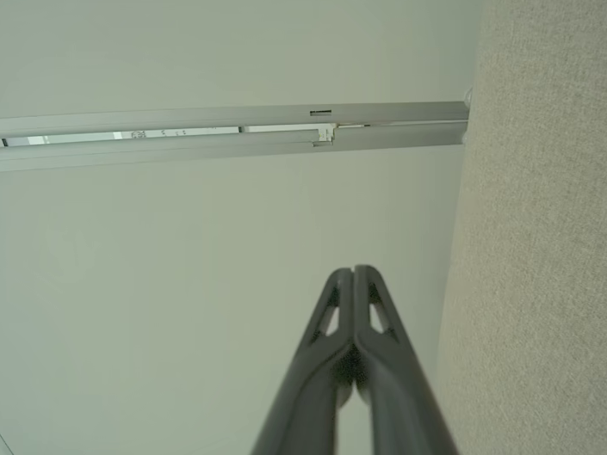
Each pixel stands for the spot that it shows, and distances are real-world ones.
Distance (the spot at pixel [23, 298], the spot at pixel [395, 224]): 26.9 in
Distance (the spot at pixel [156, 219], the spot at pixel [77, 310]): 9.9 in
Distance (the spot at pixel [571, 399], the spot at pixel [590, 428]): 0.7 in
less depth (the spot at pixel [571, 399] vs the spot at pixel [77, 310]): The spot at pixel [571, 399]
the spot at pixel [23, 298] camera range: 31.3 in
